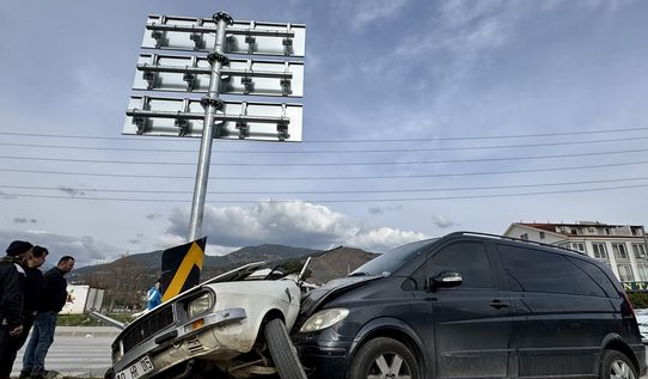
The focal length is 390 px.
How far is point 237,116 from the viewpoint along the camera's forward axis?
6.94m

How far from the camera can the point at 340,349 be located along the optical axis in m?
3.24

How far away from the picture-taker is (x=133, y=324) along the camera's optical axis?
3504 mm

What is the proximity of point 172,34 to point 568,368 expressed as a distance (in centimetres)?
819

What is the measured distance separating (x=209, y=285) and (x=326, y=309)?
1.05 meters

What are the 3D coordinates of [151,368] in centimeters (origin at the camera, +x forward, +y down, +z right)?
(310, 143, -138)

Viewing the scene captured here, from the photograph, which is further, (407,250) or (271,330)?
(407,250)

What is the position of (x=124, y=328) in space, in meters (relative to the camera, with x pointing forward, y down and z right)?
(3.65, 1.30, -1.87)

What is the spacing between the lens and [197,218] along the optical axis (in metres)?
5.88

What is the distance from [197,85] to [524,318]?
251 inches

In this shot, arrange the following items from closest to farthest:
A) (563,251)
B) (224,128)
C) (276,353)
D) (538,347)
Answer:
(276,353), (538,347), (563,251), (224,128)

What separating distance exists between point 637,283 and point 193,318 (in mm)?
60684

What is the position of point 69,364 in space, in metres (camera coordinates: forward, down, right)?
(8.43, 3.79, -5.51)

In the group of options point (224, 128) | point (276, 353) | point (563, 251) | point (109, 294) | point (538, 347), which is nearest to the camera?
point (276, 353)

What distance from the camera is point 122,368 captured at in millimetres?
3354

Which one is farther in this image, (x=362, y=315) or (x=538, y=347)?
(x=538, y=347)

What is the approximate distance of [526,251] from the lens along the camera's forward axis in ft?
15.8

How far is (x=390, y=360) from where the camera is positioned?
3433 mm

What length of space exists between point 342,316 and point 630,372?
387cm

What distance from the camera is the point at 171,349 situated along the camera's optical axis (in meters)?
3.07

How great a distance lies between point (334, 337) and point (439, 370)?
112 centimetres

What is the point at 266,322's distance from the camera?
10.7 feet

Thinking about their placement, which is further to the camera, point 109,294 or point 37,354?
point 109,294
